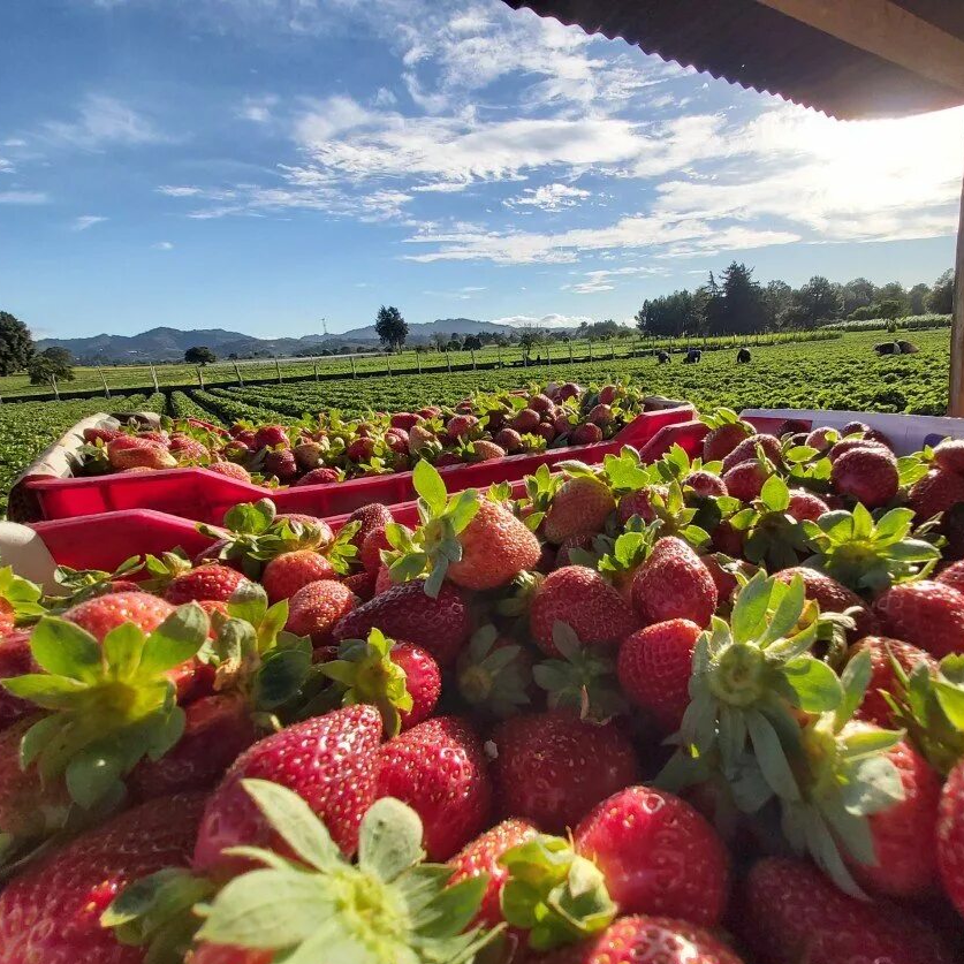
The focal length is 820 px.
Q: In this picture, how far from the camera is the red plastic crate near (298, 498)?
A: 61.3 centimetres or so.
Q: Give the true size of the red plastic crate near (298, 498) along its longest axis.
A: Best guess, 50.0 centimetres.
